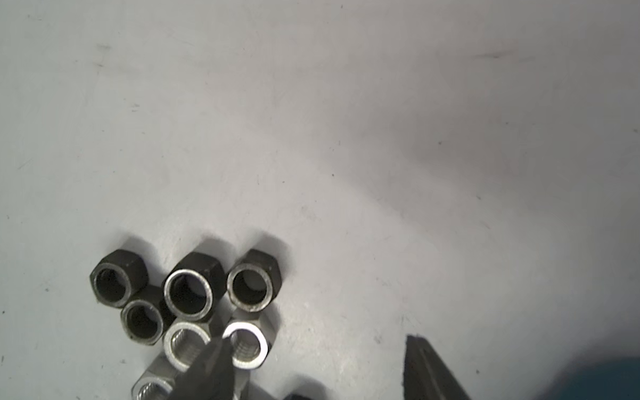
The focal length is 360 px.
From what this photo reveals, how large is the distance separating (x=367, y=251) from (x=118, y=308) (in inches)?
4.48

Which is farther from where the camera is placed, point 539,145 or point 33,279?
point 33,279

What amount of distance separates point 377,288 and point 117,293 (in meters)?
0.117

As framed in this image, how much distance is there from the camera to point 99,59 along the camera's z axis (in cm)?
15.2

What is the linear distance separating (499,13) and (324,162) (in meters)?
0.085

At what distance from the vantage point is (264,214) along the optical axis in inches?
6.21

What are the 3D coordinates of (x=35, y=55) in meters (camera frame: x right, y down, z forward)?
(-0.128, -0.061, 0.156)

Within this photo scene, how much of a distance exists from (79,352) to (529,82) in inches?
9.28

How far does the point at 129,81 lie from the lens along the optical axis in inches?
6.01

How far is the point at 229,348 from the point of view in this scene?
0.305 feet

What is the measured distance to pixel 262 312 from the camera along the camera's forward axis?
0.547ft

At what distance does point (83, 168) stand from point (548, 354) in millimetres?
215

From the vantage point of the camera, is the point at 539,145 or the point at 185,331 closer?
the point at 539,145

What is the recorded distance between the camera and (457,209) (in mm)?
144

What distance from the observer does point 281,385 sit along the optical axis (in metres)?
0.176

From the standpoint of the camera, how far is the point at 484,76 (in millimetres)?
131

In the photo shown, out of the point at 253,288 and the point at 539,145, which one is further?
the point at 253,288

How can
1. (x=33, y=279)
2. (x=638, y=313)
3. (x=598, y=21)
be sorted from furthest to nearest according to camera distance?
(x=33, y=279), (x=638, y=313), (x=598, y=21)

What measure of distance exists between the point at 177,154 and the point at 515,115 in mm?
140

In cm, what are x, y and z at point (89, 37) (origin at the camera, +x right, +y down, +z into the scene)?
(-10.1, -6.7, 15.1)

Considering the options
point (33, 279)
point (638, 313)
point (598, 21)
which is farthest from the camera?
point (33, 279)

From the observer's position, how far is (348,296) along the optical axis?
0.161 m

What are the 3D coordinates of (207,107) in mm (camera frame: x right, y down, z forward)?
(-48, -37, 150)
